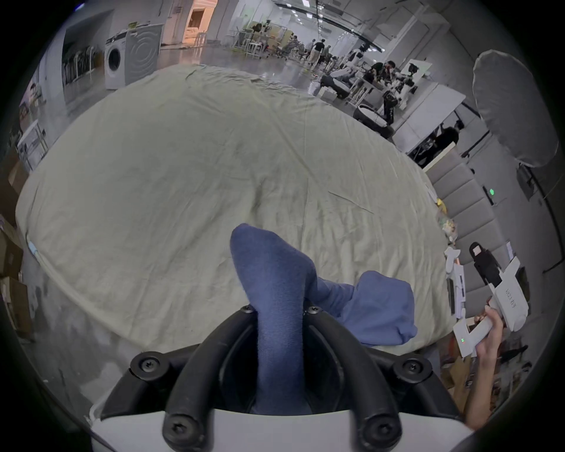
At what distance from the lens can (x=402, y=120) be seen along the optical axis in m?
2.43

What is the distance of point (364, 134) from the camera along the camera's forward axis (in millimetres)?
729

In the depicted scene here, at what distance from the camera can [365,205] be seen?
1.364 ft

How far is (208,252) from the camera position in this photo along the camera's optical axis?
0.745 feet

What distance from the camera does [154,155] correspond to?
0.851 feet

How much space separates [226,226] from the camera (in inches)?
10.03

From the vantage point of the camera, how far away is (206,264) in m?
0.22

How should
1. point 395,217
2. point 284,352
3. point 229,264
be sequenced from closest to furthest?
point 284,352 → point 229,264 → point 395,217

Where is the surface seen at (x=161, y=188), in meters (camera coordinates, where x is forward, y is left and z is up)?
(0.239, 0.212, 0.066)

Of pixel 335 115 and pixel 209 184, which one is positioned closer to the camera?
pixel 209 184

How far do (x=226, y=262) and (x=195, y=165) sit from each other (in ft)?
0.65

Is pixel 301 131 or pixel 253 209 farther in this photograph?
pixel 301 131

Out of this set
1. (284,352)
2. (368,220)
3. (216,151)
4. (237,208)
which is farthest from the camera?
(368,220)

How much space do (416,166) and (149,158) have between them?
1474 millimetres

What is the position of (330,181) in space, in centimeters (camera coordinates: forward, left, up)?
(40.2, -11.9, 11.3)

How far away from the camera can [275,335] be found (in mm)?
77

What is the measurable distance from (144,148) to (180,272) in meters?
0.29

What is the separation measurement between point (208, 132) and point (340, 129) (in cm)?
54.5

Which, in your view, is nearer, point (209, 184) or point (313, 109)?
point (209, 184)

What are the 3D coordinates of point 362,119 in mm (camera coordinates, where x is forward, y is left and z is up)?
(2120, -1260, 1702)

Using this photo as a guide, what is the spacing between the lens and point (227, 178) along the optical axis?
0.30m

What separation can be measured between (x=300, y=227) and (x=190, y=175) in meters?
0.23

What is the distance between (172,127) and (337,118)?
739 millimetres
